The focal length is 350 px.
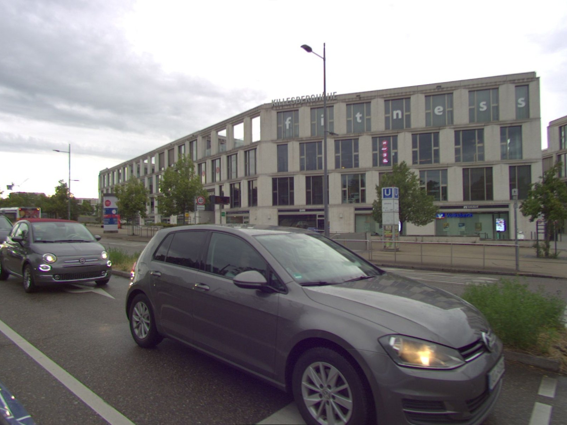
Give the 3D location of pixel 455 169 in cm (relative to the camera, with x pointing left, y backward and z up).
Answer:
(-1794, -3734, 433)

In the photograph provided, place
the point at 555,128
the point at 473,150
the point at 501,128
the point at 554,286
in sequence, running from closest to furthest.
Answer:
the point at 554,286 → the point at 501,128 → the point at 473,150 → the point at 555,128

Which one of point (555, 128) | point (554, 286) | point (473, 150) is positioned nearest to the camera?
point (554, 286)

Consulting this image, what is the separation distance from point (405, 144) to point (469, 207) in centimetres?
904

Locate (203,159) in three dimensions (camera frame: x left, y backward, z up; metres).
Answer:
(12.26, -53.98, 7.86)

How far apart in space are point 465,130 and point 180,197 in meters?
29.9

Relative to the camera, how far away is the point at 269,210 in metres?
43.0

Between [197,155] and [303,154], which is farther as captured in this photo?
[197,155]

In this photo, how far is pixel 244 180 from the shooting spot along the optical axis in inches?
1812

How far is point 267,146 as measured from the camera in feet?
142

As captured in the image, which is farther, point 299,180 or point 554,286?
point 299,180

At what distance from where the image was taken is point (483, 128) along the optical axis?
36938 millimetres

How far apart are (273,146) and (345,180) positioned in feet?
31.4

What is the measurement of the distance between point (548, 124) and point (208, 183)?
51742mm

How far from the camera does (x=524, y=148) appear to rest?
3575 cm

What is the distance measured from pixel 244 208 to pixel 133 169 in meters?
42.9

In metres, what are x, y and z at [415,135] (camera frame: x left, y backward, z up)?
(-14.38, -38.92, 8.19)

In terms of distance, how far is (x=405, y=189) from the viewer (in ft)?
101

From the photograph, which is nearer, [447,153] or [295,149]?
[447,153]

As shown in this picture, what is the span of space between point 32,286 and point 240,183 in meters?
40.5

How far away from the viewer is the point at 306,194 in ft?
138

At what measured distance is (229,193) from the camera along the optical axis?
49.1 meters

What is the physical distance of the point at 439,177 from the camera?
125 ft
